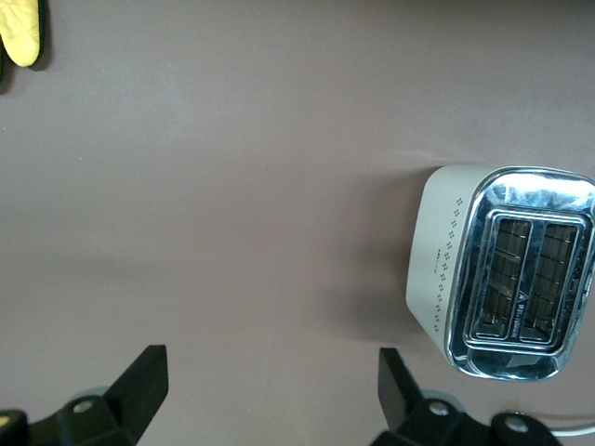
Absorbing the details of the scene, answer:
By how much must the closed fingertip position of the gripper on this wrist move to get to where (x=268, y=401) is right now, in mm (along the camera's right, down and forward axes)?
(-44, 246, 453)

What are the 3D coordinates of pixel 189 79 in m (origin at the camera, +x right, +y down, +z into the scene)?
(-0.162, -0.212, 0.523)

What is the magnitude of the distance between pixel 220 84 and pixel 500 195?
40.0 cm

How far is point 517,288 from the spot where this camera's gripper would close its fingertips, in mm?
351

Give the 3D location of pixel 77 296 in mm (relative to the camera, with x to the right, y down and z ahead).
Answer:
(-361, 117, 579)

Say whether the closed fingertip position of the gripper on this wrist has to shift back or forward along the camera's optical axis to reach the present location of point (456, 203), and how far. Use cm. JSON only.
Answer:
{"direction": "forward", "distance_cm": 25.8}

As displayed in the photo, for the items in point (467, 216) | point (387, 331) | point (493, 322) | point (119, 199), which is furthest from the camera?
point (387, 331)

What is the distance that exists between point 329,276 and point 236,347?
0.197 metres

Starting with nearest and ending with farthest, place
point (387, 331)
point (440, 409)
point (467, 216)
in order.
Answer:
point (440, 409), point (467, 216), point (387, 331)

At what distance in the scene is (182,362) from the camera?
0.601 m

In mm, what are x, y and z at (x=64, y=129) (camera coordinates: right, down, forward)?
(-352, -142, 533)

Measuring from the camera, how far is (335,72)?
1.720 ft

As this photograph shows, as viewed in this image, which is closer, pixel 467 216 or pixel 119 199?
pixel 467 216

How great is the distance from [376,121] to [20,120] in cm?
52.9

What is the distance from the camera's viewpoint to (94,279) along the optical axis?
574 millimetres

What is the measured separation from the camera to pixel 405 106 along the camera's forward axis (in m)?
0.534

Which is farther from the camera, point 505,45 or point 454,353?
point 505,45

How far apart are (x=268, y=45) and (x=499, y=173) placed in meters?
0.356

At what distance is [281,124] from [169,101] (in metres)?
0.168

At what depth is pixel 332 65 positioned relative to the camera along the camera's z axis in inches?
20.57

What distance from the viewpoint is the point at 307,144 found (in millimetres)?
542

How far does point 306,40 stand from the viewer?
516 mm

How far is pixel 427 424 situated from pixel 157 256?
1.769ft

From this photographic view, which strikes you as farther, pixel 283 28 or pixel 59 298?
pixel 59 298

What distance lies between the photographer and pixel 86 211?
1.820 feet

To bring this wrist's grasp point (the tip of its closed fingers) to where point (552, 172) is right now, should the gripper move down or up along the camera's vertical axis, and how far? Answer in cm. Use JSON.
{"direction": "up", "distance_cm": 11.6}

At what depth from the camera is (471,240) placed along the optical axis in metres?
0.388
